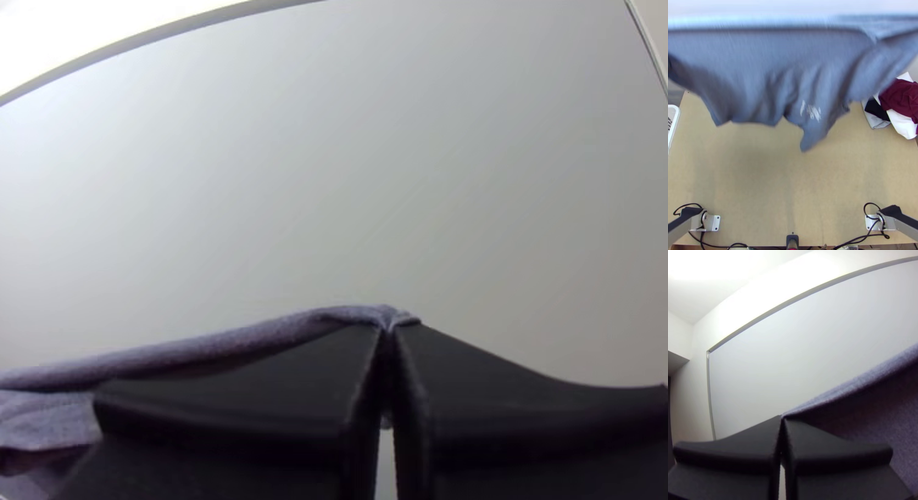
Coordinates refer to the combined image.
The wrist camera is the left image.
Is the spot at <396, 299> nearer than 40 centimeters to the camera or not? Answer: No
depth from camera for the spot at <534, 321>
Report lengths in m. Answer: About 0.567 meters
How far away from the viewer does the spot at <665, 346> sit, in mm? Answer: About 525 millimeters
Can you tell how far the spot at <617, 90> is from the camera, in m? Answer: About 0.580 meters
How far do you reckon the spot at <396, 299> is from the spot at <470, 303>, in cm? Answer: About 10.9 centimeters
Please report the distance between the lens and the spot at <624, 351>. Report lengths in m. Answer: About 0.538 meters
